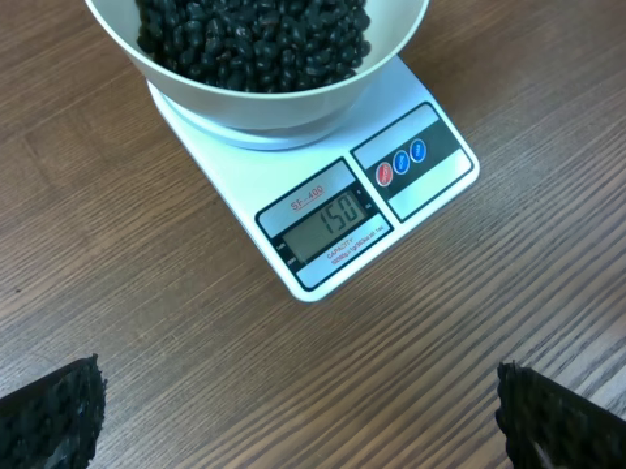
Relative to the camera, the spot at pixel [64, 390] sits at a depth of 0.08 meters.
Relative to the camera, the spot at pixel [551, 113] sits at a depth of 0.32 meters.
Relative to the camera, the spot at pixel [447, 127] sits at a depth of 0.28 meters.
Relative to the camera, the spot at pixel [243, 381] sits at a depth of 0.24 meters.
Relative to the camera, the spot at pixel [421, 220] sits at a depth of 0.27 meters.
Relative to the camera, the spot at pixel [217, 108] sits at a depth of 0.18 meters.
